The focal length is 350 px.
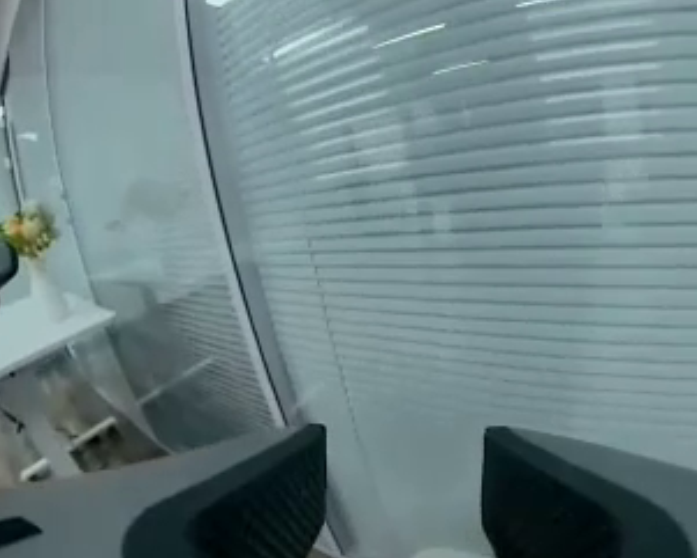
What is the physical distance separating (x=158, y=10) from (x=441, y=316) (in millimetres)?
678

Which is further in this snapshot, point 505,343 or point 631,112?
point 505,343

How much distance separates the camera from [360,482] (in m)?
0.692

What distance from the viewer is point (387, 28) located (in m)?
0.306

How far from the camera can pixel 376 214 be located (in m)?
0.405

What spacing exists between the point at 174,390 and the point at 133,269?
410mm

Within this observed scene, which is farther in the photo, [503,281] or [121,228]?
[121,228]

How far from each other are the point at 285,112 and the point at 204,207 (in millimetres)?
256

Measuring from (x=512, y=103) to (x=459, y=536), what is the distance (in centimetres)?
75.6

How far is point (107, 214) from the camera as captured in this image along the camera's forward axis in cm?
85.6

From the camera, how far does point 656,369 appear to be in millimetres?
279

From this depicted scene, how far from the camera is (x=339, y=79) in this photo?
0.362 m

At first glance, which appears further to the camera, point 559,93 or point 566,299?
point 566,299

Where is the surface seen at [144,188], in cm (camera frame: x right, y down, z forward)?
(-43.5, -18.0, 69.7)

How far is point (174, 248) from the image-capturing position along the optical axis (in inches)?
28.15

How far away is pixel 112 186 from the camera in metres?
0.786

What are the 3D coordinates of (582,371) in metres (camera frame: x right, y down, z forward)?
(0.254, 0.110, 0.330)
